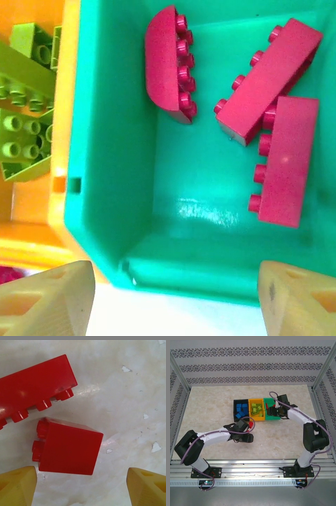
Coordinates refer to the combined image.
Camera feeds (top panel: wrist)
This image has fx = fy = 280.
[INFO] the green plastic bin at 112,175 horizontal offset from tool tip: 0.03 metres to the left.
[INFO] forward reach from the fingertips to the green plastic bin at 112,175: 0.05 metres.
